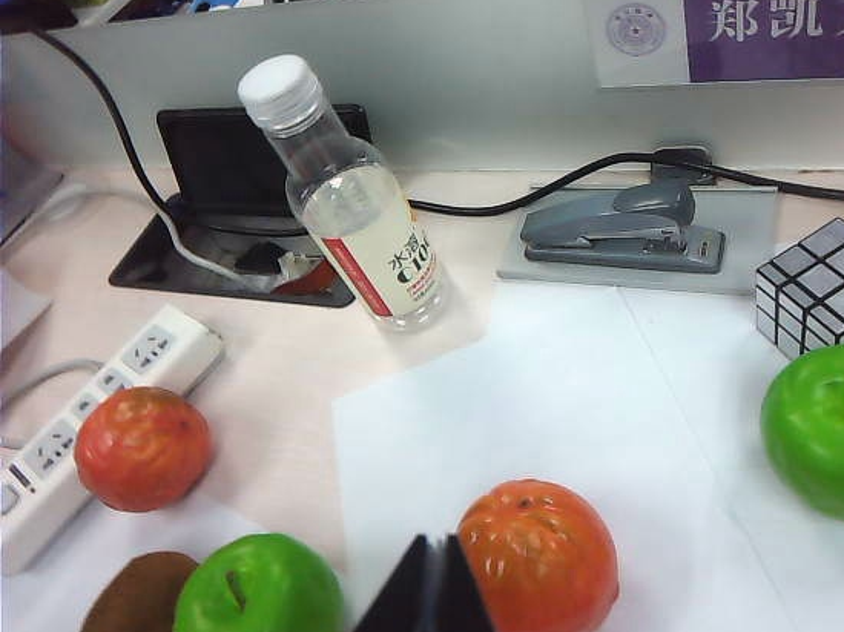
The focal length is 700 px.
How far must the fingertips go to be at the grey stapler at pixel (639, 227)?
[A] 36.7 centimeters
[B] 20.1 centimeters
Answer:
[A]
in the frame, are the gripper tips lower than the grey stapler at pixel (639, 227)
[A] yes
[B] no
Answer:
[A]
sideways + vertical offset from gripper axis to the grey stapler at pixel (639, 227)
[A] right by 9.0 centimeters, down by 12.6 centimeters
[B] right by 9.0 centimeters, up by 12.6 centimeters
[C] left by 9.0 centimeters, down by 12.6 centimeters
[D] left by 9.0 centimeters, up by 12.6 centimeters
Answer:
[A]
